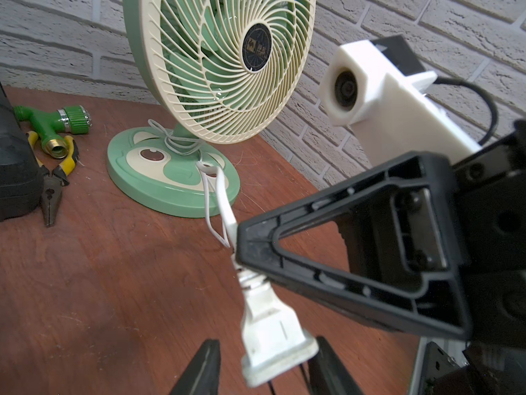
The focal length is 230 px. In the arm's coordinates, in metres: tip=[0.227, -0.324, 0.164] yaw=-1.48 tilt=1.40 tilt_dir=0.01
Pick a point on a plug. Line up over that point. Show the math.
Plug: pixel (273, 322)
Spot straight below the gripper: (267, 341)
Offset right in the picture ≈ -0.005 m, after correcting for the viewing angle (in raw pixels, the point is right of the landing spot)
Offset up in the picture ≈ -0.001 m
Picture right, in the arm's axes = (cos(yaw), sin(yaw)) = (cos(-1.48), sin(-1.48)) = (0.091, -0.996)
Picture up, in the arm's axes = (-sin(yaw), cos(yaw)) = (0.996, 0.091)
Move = offset right × picture right + offset up × picture up = -0.005 × (0.091, -0.996) + (-0.001) × (0.996, 0.091) = (-0.001, 0.005) m
Target = tip + move = (0.227, -0.324) + (-0.001, 0.005) = (0.226, -0.319) m
Length of the move = √((-0.001)² + 0.005²) = 0.005 m
Lined up before moving (within 0.02 m)? 0.005 < 0.02, so yes
